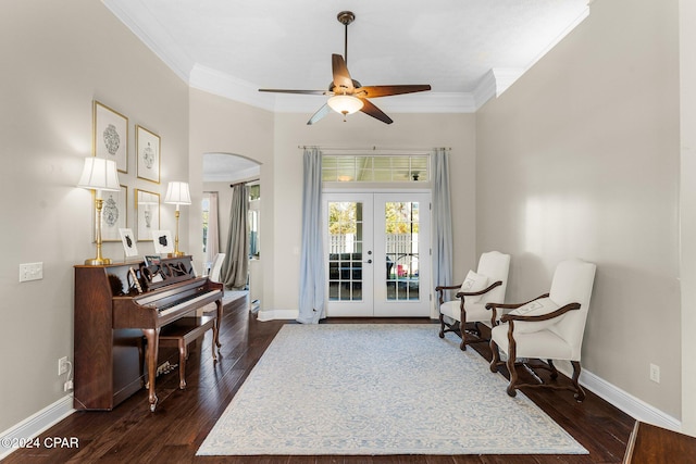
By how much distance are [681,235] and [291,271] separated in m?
4.68

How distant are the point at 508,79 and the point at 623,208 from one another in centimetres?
277

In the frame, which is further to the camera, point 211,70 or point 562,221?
point 211,70

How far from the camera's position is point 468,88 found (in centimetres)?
516

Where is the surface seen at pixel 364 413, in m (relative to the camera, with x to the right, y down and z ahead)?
(0.13, 1.35, 2.54)

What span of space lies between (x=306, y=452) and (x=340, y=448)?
0.22 meters

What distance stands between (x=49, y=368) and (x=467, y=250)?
5.10m

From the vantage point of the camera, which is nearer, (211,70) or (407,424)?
(407,424)

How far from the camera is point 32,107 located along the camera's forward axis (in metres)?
2.28

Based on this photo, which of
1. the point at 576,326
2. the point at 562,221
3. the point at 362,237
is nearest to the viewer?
the point at 576,326

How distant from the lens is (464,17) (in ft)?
11.4

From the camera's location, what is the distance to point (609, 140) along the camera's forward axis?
2748 mm

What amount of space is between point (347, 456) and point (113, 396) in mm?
1861

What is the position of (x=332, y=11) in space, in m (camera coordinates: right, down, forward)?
(-0.15, -2.16, 3.33)

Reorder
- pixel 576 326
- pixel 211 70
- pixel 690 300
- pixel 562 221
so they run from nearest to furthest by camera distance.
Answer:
1. pixel 690 300
2. pixel 576 326
3. pixel 562 221
4. pixel 211 70

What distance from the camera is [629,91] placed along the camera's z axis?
2559mm

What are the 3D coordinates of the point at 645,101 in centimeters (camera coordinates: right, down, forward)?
(211, -93, 242)

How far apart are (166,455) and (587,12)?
5046 millimetres

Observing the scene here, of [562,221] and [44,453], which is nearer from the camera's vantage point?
[44,453]

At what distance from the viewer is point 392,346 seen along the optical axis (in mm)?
4094

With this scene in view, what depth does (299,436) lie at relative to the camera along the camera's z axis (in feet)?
7.41

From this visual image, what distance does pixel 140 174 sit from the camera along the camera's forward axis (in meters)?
3.46

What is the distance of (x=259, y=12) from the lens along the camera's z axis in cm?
337
